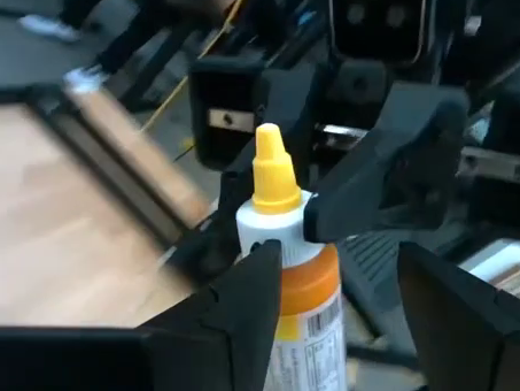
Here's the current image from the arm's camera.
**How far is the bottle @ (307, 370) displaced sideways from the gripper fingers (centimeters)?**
left 0.9 cm

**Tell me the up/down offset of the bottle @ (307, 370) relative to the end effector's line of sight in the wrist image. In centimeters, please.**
down 4.8 cm

